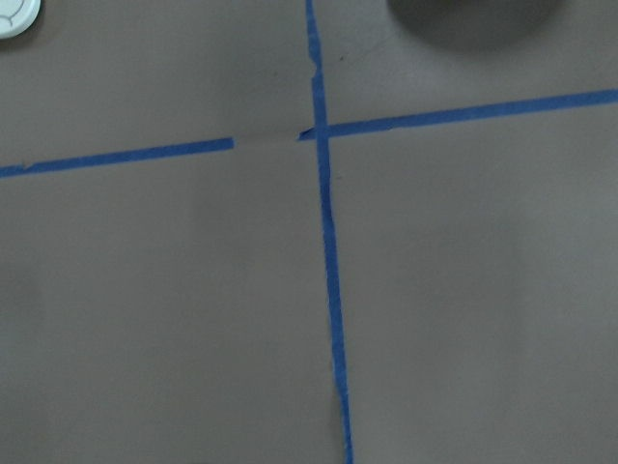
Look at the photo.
From where the picture was taken, point (361, 172) is about 342 millimetres away.
From the camera's viewpoint, the farther of point (115, 89) and point (553, 430) is point (115, 89).
The distance from the camera to point (222, 234) is 358 millimetres.
The estimated depth of point (294, 73) from the camera is 357 millimetres.
From the lens, point (372, 354) is about 332 millimetres away.
The 3D distance between point (372, 354) and point (115, 89) comes to 306 millimetres.
The direct distance between point (361, 172) and point (151, 450) works out to 276 millimetres.
Looking through the camera, point (151, 450) is about 356 millimetres away.
